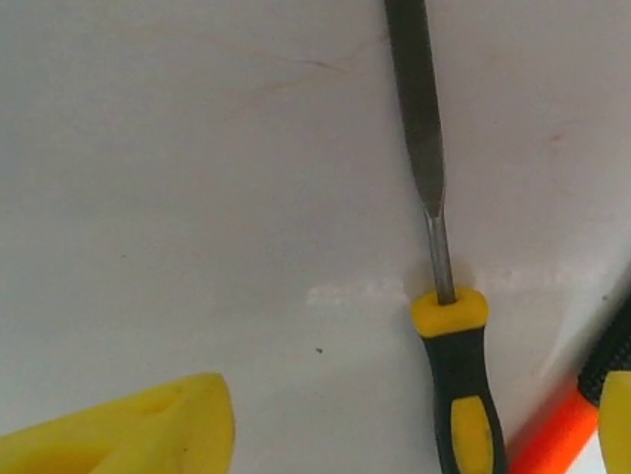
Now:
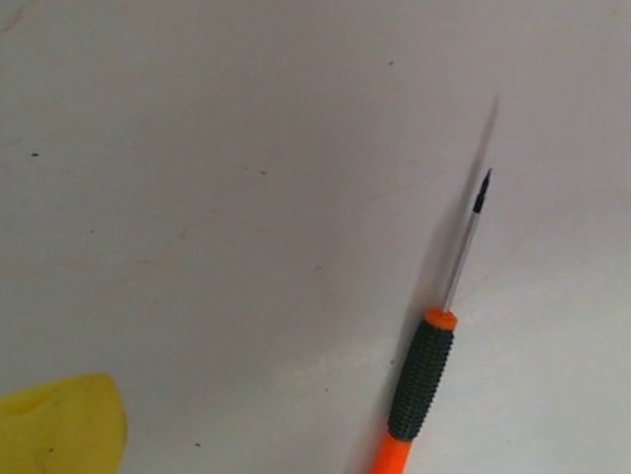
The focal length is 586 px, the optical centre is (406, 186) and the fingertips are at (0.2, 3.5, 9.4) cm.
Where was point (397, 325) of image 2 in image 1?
[629, 247]
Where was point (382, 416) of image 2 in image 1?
[572, 367]
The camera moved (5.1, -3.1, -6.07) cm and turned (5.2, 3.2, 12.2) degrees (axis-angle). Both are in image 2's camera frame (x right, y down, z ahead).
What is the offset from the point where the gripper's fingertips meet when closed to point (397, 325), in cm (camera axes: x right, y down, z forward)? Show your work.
In image 1: (629, 247)
Lens distortion: small
Without the rotation = (629, 247) rotated by (-5.2, -3.2, -12.2) degrees = (608, 254)
Disparity in x = 608 − 397 = 211 px
Pixels from centre = 608 − 406 = 202 px
Depth = (focal length × move right − pixels from centre × move ahead) ÷ disparity = (586 × 5.1 − 202 × (-6.07)) ÷ 211 = (2988.6 − (-1226.14)) ÷ 211 = 4214.74 ÷ 211 = 20.0 cm
Right of the camera = (x − centre x) × depth ÷ focal length = (397 − 406) × 20.0 ÷ 586 = -0.3 cm
Down from the camera = (y − centre y) × depth ÷ focal length = (325 − 186) × 20.0 ÷ 586 = 4.7 cm
Offset = (right, down, depth) − fingertips = (-0.3, 4.7, 20.0) − (0.2, 3.5, 9.4) = (-0.5, 1.2, 10.6) cm
Is that point where the fingertips would close? no
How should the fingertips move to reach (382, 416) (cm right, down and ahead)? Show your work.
In image 1: (572, 367)
Lens distortion: small
Without the rotation = (572, 367) rotated by (-5.2, -3.2, -12.2) degrees = (582, 386)
Disparity in x = 582 − 382 = 200 px
Pixels from centre = 582 − 406 = 176 px
Depth = (focal length × move right − pixels from centre × move ahead) ÷ disparity = (586 × 5.1 − 176 × (-6.07)) ÷ 200 = (2988.6 − (-1068.32)) ÷ 200 = 4056.92 ÷ 200 = 20.3 cm
Right of the camera = (x − centre x) × depth ÷ focal length = (382 − 406) × 20.3 ÷ 586 = -0.8 cm
Down from the camera = (y − centre y) × depth ÷ focal length = (416 − 186) × 20.3 ÷ 586 = 8.0 cm
Offset = (right, down, depth) − fingertips = (-0.8, 8.0, 20.3) − (0.2, 3.5, 9.4) = (-1.0, 4.5, 10.9) cm
Is that point where the fingertips would close? no
